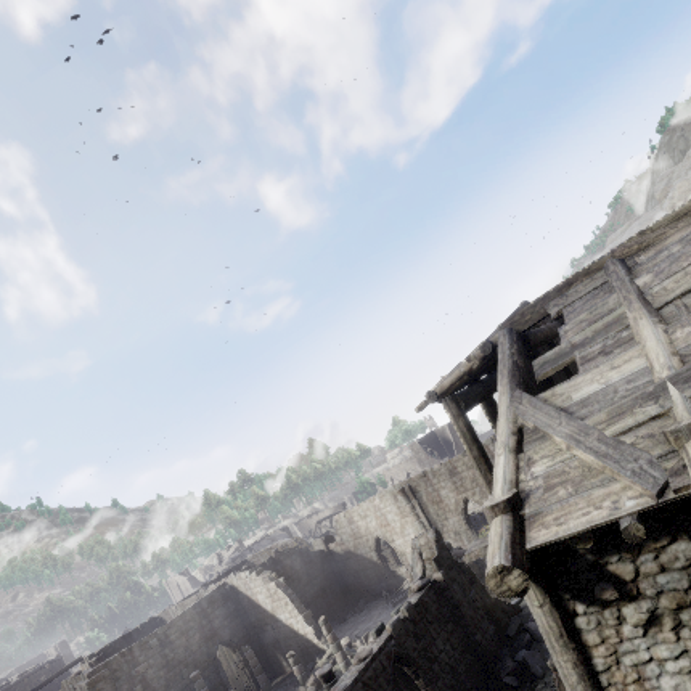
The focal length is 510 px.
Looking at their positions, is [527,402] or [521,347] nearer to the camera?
[527,402]

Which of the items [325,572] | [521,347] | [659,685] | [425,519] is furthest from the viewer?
[325,572]

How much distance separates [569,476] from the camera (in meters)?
6.56

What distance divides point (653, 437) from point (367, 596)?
120 ft

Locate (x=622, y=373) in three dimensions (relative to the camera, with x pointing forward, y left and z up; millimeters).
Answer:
(7442, -4067, -460)

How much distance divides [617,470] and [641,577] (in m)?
1.42

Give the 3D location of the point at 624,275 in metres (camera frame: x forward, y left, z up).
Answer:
(9.28, -4.98, 1.17)

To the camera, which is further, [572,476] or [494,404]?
[494,404]

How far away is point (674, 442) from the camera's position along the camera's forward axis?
223 inches

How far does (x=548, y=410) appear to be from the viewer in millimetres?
7817

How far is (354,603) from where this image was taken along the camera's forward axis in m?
37.8

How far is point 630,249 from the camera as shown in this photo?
9829mm

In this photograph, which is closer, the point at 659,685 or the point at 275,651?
the point at 659,685

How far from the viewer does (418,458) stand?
6627 centimetres

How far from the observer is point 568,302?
33.5ft

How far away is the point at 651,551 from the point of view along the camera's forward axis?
5859mm

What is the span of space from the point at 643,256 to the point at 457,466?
2595cm

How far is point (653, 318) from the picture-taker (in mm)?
7789

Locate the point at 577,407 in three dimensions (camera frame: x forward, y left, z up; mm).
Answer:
(7590, -3497, -976)

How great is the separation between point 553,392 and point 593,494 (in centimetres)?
252

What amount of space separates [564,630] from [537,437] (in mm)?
2712

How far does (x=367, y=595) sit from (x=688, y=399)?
3648 cm

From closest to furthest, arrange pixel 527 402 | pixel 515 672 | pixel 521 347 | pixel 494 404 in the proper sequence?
pixel 527 402 < pixel 521 347 < pixel 494 404 < pixel 515 672
